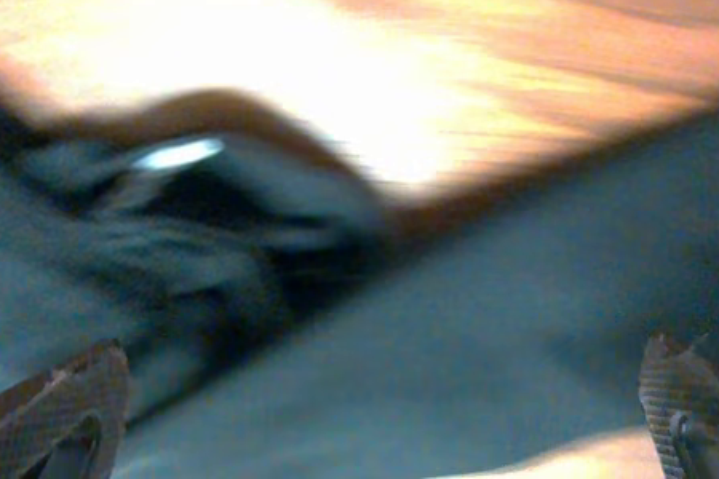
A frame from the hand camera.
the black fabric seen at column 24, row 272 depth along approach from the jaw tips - 10.9 cm.
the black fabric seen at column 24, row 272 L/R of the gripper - Left.
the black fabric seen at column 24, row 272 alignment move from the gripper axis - Left by 15.0 cm, then down by 5.0 cm.
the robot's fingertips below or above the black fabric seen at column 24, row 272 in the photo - Below.
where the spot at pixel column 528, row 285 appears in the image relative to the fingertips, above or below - Above.
